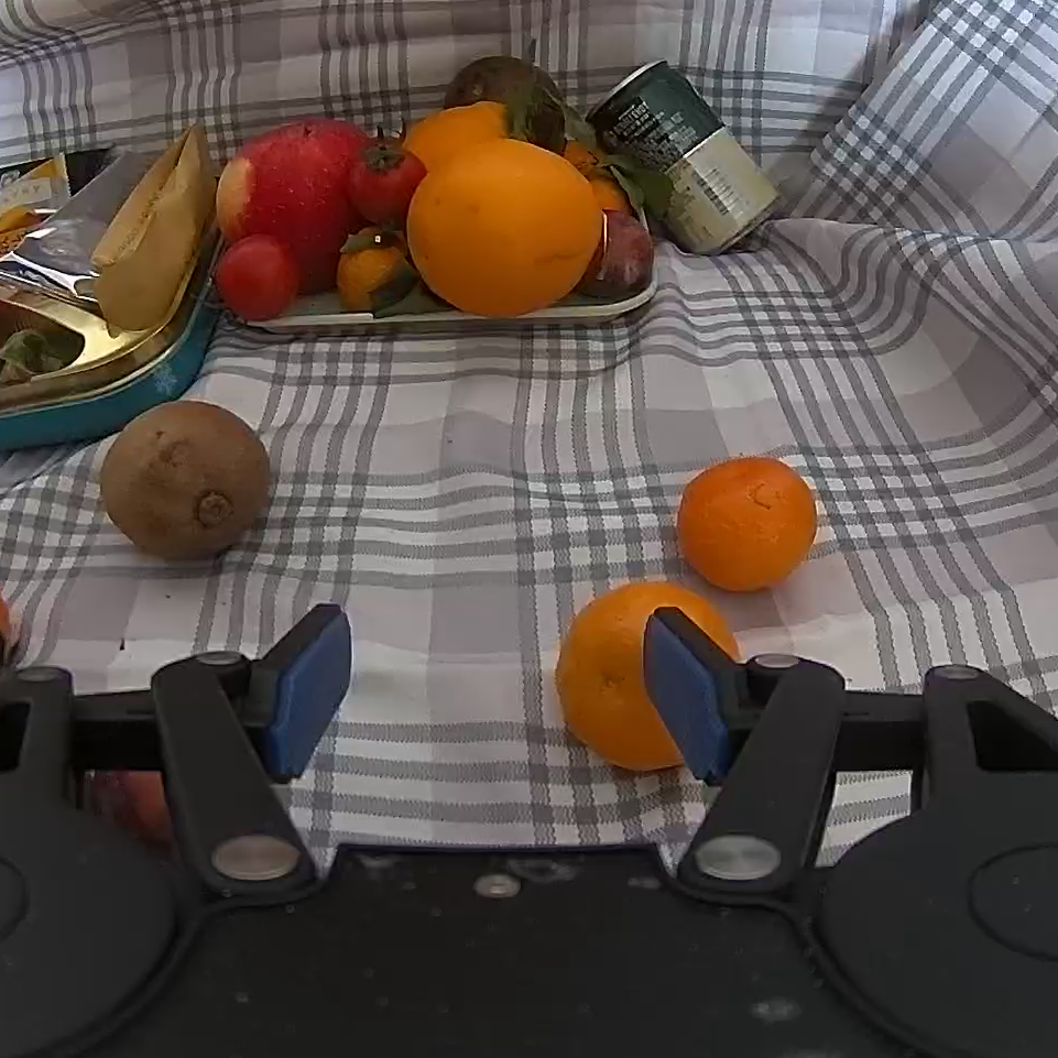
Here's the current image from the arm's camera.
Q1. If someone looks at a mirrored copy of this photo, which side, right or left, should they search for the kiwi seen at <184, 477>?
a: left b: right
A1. b

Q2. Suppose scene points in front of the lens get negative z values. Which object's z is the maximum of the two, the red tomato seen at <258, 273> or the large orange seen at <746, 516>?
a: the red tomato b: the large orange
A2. b

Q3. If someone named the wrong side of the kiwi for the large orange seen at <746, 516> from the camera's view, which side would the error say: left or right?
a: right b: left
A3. b

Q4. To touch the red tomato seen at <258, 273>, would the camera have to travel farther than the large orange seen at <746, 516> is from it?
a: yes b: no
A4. a

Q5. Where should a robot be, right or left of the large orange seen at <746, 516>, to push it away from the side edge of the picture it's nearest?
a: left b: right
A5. b

